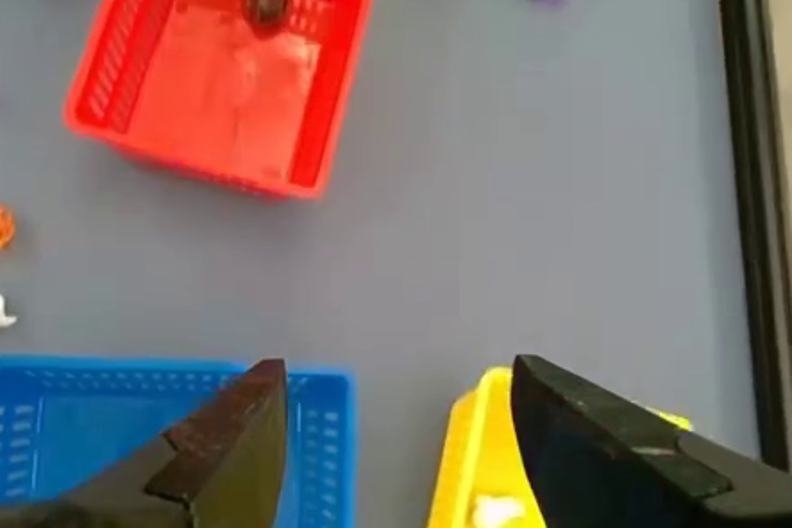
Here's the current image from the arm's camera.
<question>Operator question: how far should I jog the arm left/right and up/down to center on the blue basket at 95,441 in millimeters?</question>
<answer>Left 126 mm, then down 104 mm.</answer>
<question>Should the hand be moved left or right to match up with the yellow basket at 490,509?</question>
<answer>Right.</answer>
<question>I need the approach-axis distance from the fingertips to the yellow basket at 490,509. Measure in millimeters.</question>
<answer>144 mm.</answer>
<question>Along the gripper's pointing direction, how far is the fingertip plane from the blue basket at 95,441 in millimeters?</question>
<answer>132 mm.</answer>
